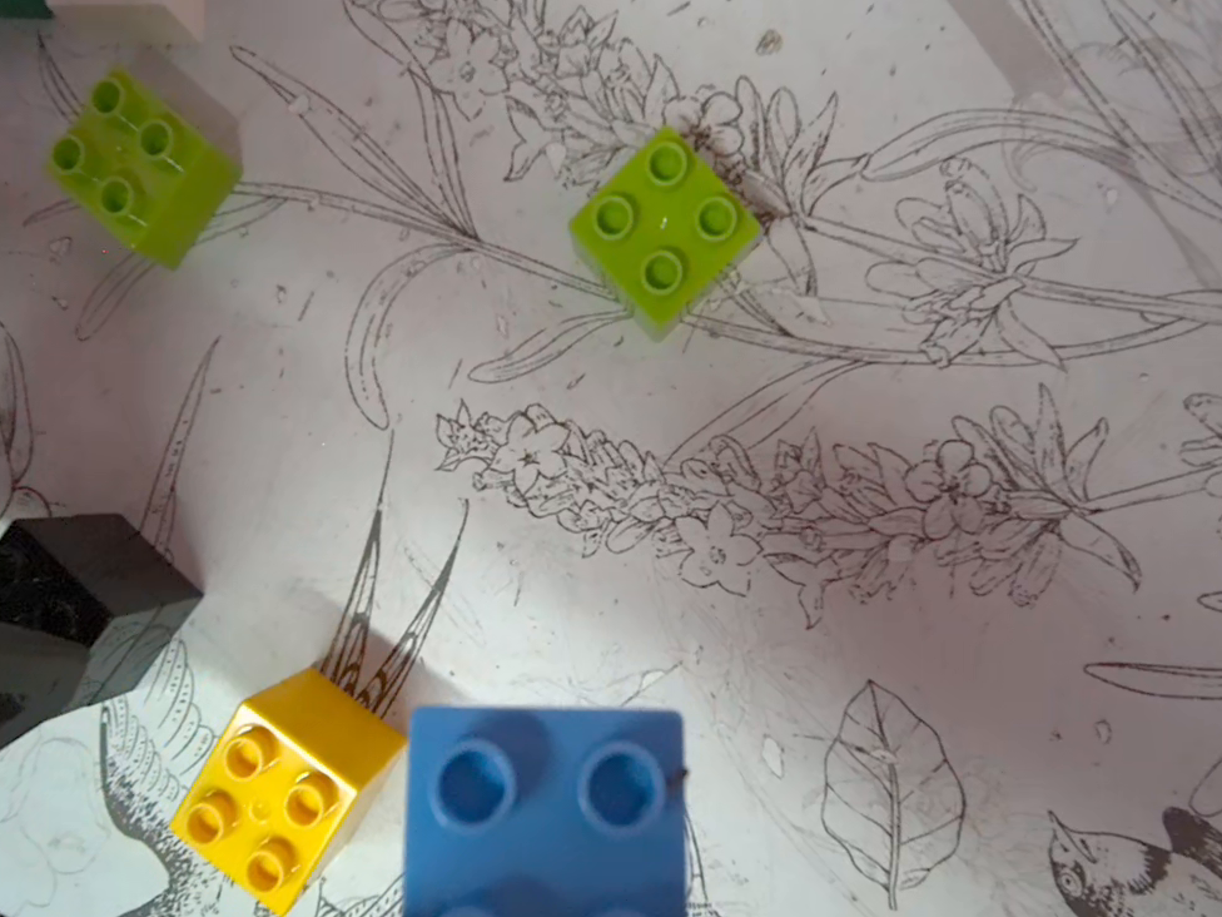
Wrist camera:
Would you be wrong to say the yellow brick at (291, 779) is in neither the centre nor the left of the picture?
Options: yes | no
yes
Suppose I rotate this shot 90° counterclockwise to make it portrait. Will the lime brick at (666, 226) sit lower or higher in the frame than the yellow brick at (291, 779)?
Options: higher | lower
higher
